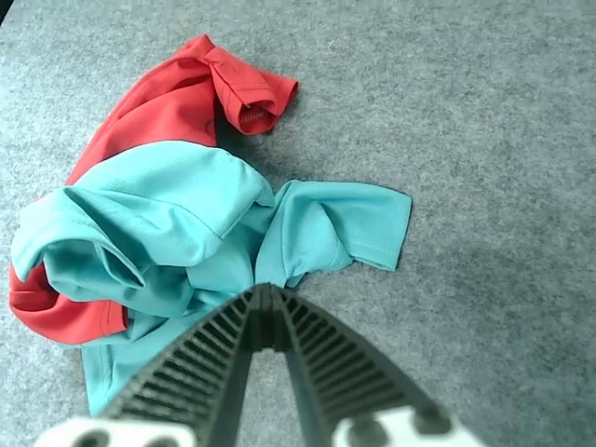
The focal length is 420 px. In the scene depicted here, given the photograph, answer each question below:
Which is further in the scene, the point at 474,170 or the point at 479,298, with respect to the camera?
the point at 474,170

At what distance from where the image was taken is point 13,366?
32.1cm

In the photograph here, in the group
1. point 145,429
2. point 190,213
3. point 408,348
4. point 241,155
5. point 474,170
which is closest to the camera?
point 145,429

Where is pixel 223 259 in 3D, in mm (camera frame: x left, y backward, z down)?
(47, -272, 23)

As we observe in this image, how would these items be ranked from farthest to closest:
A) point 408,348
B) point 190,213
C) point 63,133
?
1. point 63,133
2. point 408,348
3. point 190,213

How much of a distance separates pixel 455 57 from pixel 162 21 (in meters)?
0.28

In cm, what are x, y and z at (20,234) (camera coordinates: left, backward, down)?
(15.2, -23.2, 0.5)

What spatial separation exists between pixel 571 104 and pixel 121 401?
1.114 ft

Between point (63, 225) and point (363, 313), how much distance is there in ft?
0.61

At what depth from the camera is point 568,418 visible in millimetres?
241

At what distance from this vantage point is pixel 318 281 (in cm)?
29.5

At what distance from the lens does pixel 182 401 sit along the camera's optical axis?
8.4cm

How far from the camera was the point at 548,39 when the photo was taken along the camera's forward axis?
32.1 cm

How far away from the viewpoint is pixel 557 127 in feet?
0.98

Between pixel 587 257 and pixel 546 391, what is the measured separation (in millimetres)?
88

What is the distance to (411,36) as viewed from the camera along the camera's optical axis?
347 mm

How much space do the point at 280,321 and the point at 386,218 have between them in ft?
0.62

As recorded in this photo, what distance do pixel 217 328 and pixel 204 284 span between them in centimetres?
18.4

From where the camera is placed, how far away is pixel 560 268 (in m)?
0.27

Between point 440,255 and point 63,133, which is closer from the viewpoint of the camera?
point 440,255

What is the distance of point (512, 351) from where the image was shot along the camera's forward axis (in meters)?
0.26

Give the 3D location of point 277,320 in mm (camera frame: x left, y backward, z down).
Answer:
(6, -121, 28)

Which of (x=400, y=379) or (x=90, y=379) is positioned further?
(x=90, y=379)
